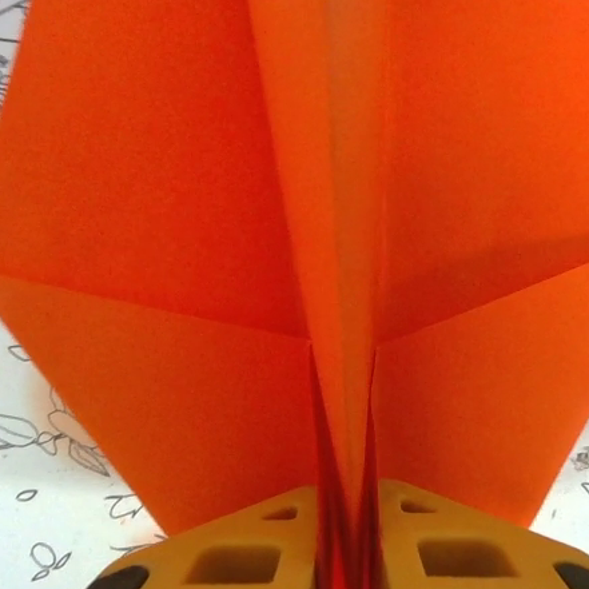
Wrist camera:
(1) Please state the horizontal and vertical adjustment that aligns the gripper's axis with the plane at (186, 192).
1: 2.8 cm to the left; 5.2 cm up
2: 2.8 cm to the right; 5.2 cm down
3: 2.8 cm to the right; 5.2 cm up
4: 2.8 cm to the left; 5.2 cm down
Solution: 1
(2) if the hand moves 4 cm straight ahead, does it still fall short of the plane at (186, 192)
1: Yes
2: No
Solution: 2
